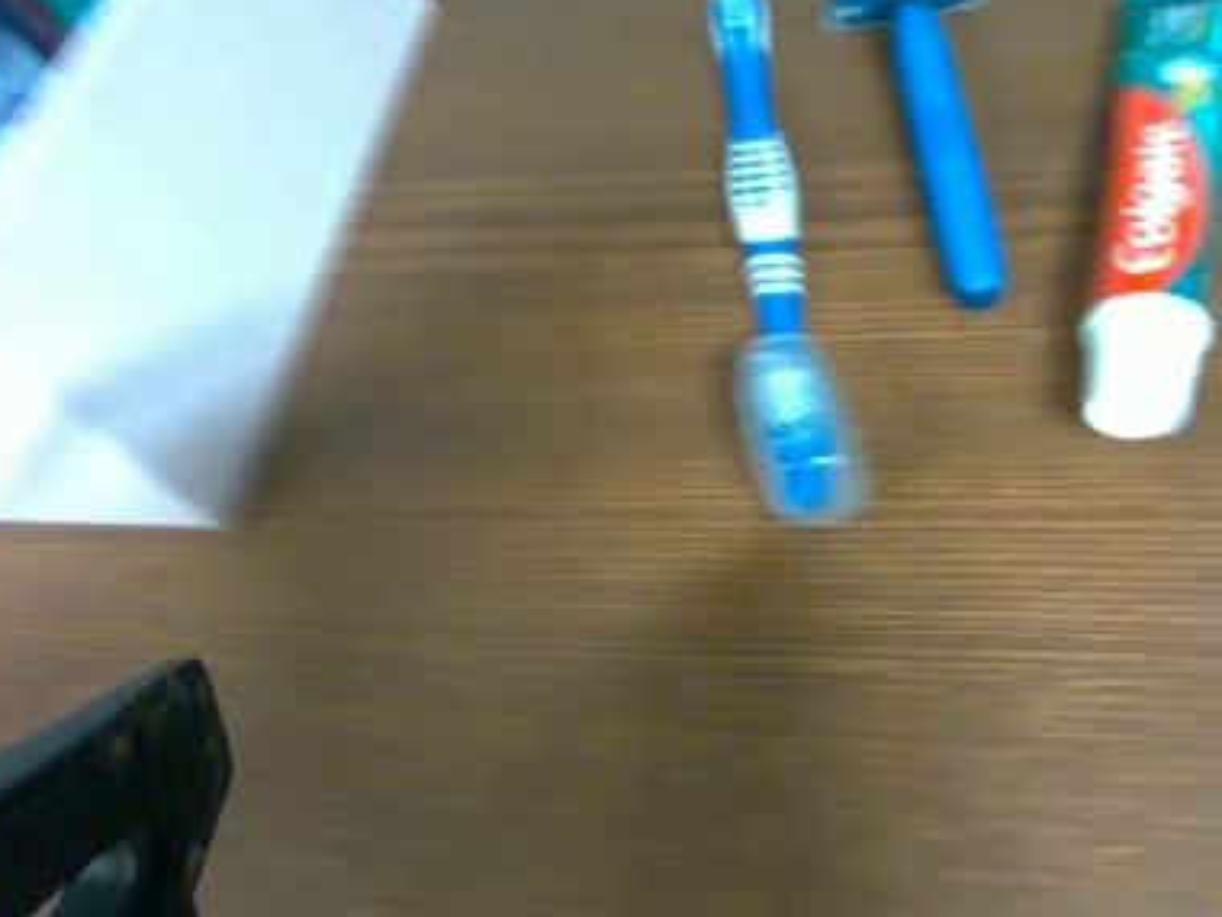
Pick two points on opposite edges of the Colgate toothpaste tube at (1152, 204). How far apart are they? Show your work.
True size: about 2.3 cm
Endpoints: (1108, 198), (1219, 214)
Size in the image = sqrt((1219 - 1108)^2 + (214 - 198)^2) = 112 px
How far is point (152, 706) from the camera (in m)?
0.084
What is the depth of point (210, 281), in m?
0.237
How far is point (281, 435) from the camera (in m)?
0.256
